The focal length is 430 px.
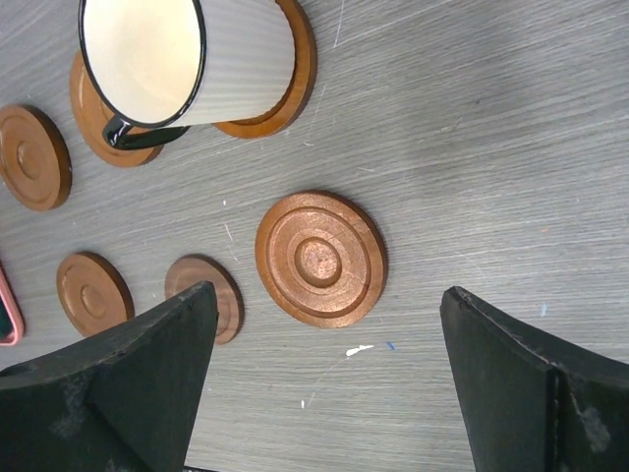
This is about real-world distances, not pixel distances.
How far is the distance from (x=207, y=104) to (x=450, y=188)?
157 millimetres

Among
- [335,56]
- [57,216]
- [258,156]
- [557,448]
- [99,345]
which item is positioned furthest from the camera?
[57,216]

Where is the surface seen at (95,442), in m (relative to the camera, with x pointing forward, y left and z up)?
(0.076, 0.038, -0.036)

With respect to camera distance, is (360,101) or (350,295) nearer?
(360,101)

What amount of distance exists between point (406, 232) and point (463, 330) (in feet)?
0.587

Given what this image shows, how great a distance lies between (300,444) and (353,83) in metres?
0.329

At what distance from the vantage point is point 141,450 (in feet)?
0.304

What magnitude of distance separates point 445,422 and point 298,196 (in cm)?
21.0

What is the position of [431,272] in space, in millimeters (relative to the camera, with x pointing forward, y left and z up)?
(296, -83, -26)

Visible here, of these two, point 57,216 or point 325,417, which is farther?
point 57,216

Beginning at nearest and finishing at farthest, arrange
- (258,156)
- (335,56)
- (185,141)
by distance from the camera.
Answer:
(335,56) < (258,156) < (185,141)

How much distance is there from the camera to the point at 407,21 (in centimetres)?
25.9

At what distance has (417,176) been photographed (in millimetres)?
282

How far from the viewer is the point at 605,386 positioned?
5.9 centimetres

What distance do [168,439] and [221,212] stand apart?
274mm

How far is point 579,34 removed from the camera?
0.220 metres

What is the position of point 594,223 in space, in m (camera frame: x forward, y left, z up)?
(0.240, -0.165, 0.007)

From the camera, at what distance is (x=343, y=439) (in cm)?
37.8

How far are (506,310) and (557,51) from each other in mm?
160

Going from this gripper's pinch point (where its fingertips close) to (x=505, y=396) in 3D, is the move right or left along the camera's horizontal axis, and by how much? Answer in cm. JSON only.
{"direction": "right", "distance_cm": 3.8}

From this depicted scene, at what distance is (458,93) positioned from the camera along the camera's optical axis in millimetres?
256

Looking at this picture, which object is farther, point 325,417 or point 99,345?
point 325,417

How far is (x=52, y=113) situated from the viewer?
1.421 feet

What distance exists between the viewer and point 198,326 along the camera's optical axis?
130 mm

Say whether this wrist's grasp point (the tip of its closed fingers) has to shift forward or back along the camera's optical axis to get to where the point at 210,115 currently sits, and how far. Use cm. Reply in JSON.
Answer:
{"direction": "forward", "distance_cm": 10.2}

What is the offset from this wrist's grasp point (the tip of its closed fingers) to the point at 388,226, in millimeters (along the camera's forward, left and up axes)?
(153, -48, 26)

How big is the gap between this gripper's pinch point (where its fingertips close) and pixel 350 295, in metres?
0.176
